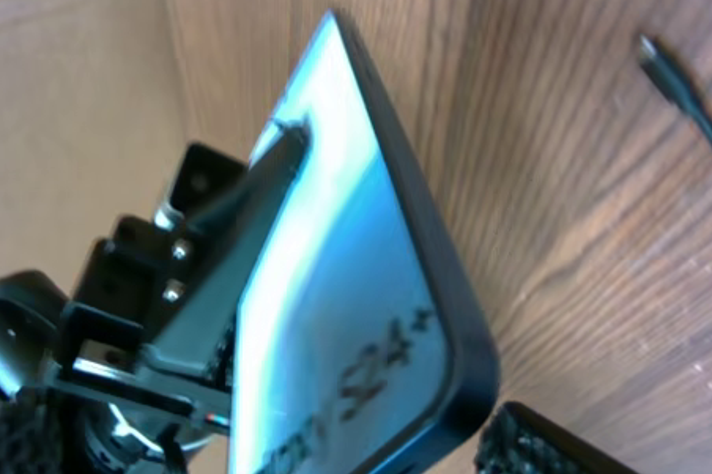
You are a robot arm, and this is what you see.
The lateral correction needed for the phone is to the right.
